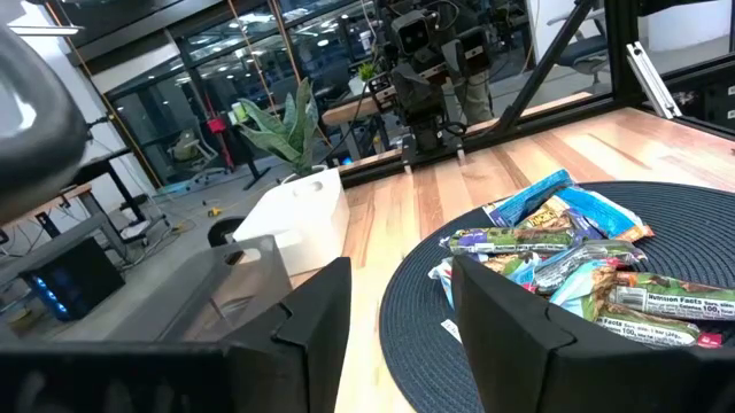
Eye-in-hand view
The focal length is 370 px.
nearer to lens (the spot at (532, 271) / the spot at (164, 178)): the spot at (532, 271)
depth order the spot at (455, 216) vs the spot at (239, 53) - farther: the spot at (239, 53)
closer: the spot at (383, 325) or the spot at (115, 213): the spot at (383, 325)
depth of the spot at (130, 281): 3.07 m
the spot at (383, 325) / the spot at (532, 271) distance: 0.15 m
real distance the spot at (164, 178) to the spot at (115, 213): 0.77 m
